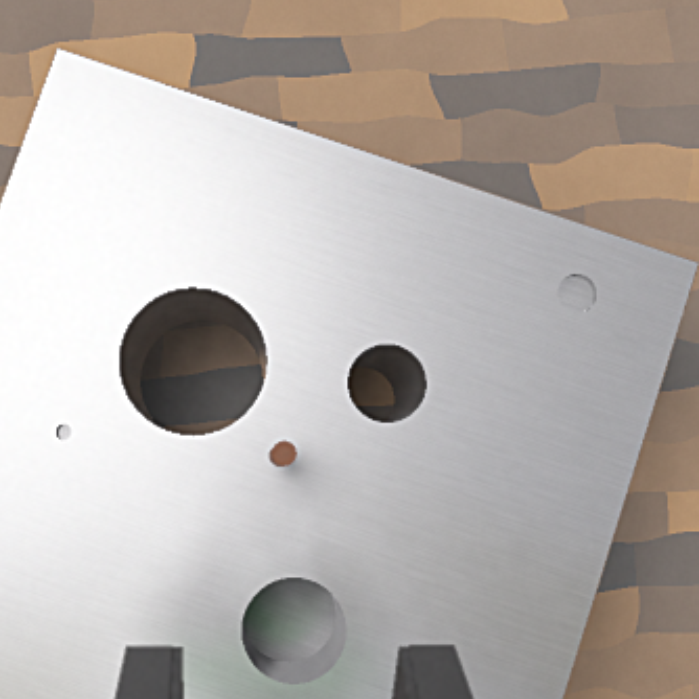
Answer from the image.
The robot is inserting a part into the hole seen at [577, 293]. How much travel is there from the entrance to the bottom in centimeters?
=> 0.3
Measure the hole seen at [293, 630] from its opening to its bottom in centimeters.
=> 3.8
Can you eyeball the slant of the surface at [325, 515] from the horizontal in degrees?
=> 0
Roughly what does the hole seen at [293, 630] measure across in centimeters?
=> 3.1
